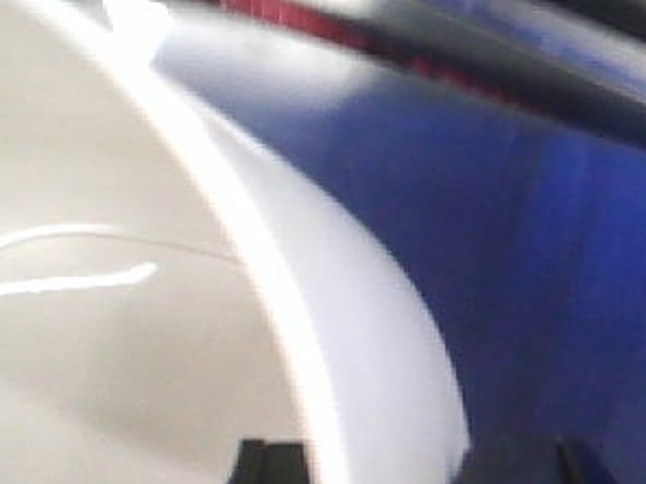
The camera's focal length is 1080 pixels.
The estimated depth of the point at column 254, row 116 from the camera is 20.1 in.
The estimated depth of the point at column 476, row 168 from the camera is 18.9 in.
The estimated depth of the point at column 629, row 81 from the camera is 19.2 in.
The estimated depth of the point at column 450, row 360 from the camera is 16.8 in.
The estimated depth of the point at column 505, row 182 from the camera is 18.7 in.
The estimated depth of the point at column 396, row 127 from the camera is 19.7 in.
